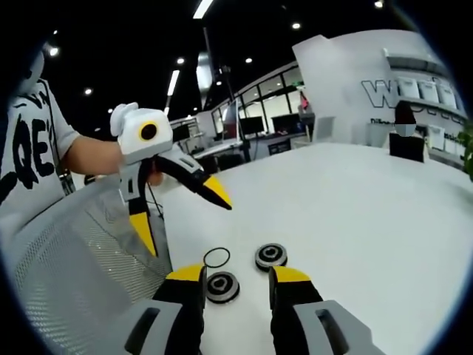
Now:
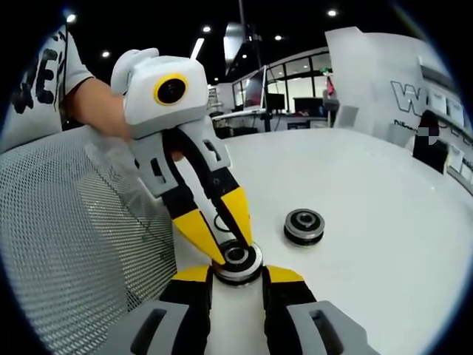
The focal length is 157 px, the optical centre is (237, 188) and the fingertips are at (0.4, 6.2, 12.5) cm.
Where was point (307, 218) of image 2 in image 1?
[271, 251]
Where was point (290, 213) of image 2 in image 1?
[260, 248]
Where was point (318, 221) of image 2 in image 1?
[281, 252]
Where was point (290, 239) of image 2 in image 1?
[260, 268]
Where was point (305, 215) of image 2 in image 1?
[270, 249]
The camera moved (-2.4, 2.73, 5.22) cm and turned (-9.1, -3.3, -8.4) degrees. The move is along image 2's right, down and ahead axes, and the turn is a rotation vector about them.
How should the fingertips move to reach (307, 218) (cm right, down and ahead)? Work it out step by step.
Same point in image 1: (271, 251)
Lens distortion: too large to triangulate
Estimated depth ~ 14.5 cm
Right of the camera ~ 7.0 cm
Down from the camera ~ 3.1 cm
From the fingertips = (right, down, depth) - fingertips = (7.0, 3.1, 14.5) - (0.4, 6.2, 12.5) = (6.6, -3.1, 2.0) cm
Between the fingers? no
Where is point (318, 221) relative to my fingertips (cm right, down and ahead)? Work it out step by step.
Same point in image 1: (281, 252)
Lens distortion: too large to triangulate
Estimated depth ~ 13.8 cm
Right of the camera ~ 8.0 cm
Down from the camera ~ 3.3 cm
From the fingertips = (right, down, depth) - fingertips = (8.0, 3.3, 13.8) - (0.4, 6.2, 12.5) = (7.6, -2.9, 1.3) cm
Between the fingers? no
